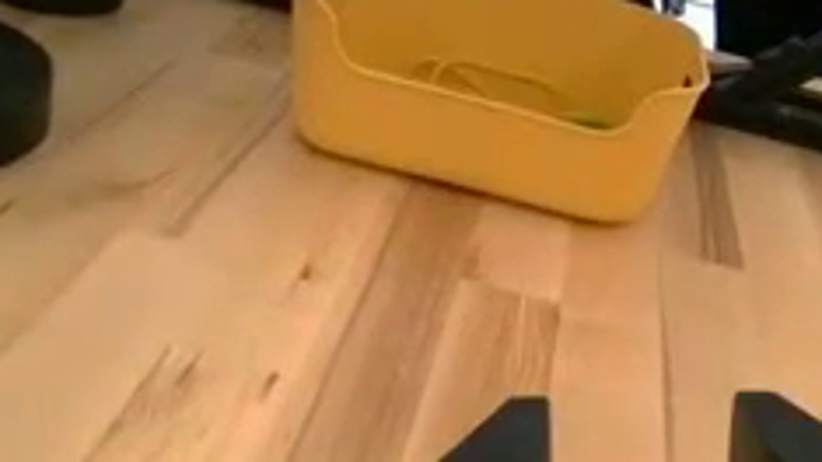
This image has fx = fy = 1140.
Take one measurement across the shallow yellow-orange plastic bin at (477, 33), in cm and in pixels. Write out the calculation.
Actual size ≈ 18.7 cm
Edges: (294, 28), (679, 131)
Apparent size = √((679 − 294)² + (131 − 28)²) = 399 px
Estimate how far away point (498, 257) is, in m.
0.507
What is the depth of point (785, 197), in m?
0.661
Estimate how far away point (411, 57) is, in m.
0.659
